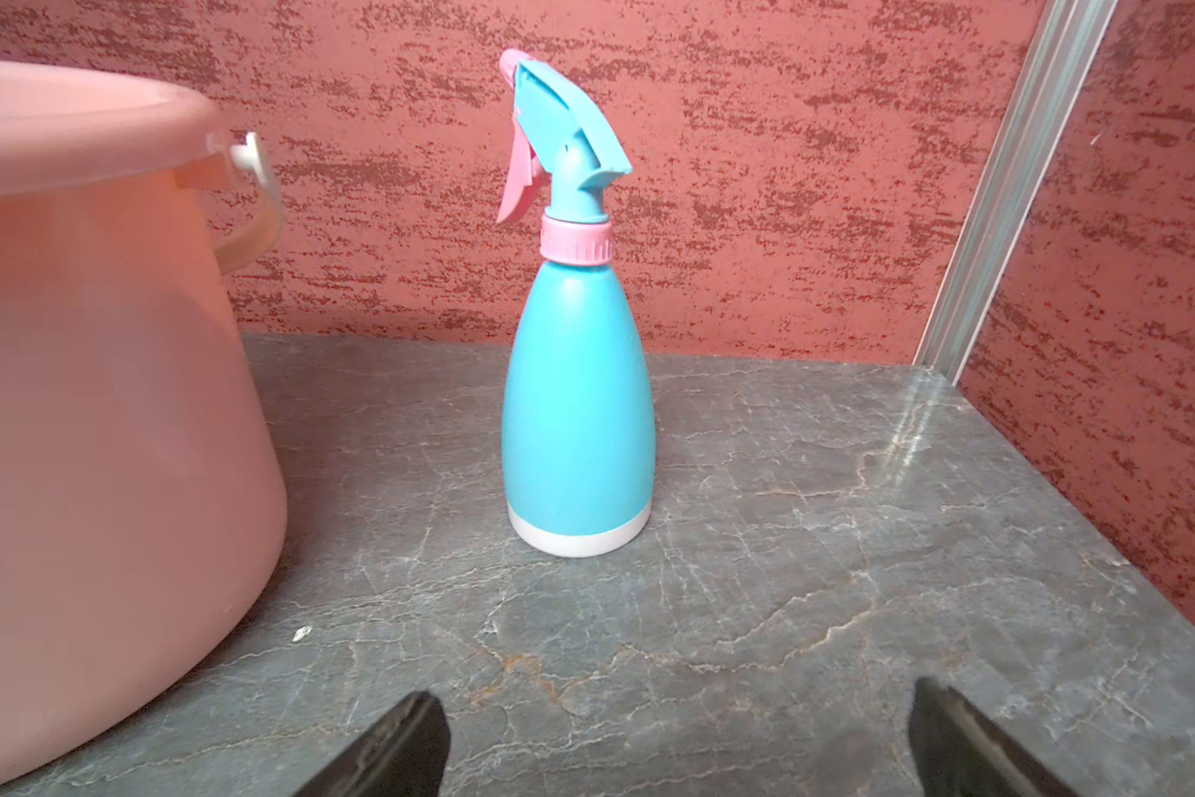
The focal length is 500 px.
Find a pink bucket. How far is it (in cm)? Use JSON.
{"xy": [87, 384], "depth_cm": 13.4}
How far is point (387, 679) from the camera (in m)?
0.207
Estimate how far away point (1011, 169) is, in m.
0.417
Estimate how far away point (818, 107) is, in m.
0.399
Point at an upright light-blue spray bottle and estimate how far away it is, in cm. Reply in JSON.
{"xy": [579, 400], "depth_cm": 22.4}
